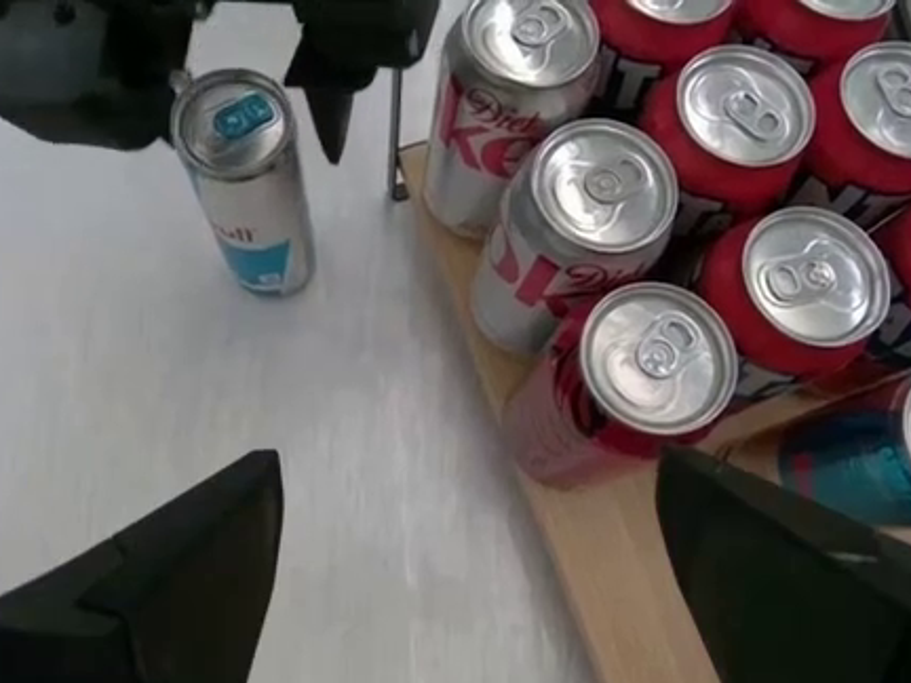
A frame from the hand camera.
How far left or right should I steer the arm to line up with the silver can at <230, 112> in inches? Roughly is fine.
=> Close to 3 inches left.
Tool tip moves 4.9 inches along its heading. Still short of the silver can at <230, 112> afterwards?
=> Yes
